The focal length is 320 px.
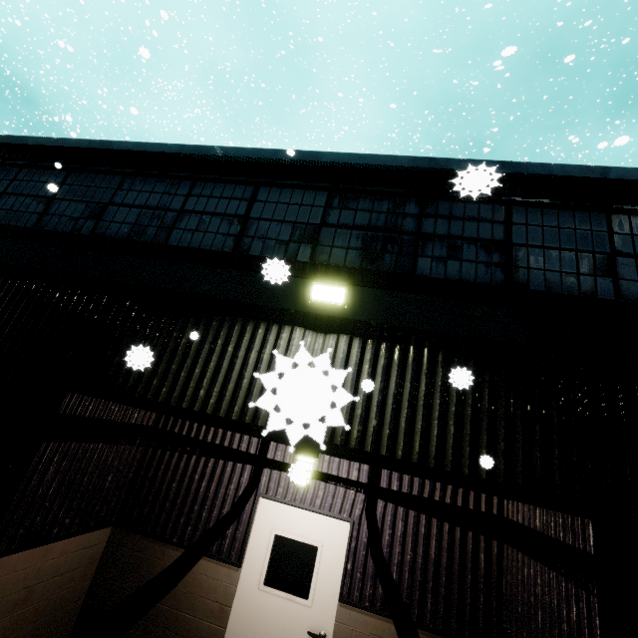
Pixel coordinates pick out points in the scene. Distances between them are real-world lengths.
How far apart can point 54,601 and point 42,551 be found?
96 cm

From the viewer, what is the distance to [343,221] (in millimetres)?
4863

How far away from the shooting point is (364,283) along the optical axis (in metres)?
4.18

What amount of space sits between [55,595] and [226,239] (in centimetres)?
560

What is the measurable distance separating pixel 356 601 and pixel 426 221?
5539mm

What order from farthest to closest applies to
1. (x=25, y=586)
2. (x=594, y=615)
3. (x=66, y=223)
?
(x=66, y=223) → (x=25, y=586) → (x=594, y=615)

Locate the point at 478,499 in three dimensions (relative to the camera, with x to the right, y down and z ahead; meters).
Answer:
(2.42, 2.73, 4.82)

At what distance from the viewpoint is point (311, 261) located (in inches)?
183

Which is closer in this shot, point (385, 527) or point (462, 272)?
point (462, 272)

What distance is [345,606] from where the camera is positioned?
4.52 m

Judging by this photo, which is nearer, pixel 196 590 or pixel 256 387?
pixel 256 387

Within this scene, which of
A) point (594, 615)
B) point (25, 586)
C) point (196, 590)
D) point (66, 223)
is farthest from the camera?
point (66, 223)

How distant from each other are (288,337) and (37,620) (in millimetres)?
5059

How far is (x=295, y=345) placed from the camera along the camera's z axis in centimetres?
402

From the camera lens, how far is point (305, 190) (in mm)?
5207

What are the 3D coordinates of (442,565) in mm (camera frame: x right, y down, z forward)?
(1762, 3532, 4566)

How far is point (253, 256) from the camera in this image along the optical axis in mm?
4641

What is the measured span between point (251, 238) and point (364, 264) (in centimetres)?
181

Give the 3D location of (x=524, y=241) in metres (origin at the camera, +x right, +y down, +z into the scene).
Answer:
(2.81, -1.05, 4.35)

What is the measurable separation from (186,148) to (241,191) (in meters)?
1.31

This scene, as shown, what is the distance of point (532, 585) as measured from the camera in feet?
12.2

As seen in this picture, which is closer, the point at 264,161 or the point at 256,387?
the point at 256,387

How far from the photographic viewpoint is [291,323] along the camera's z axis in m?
4.15
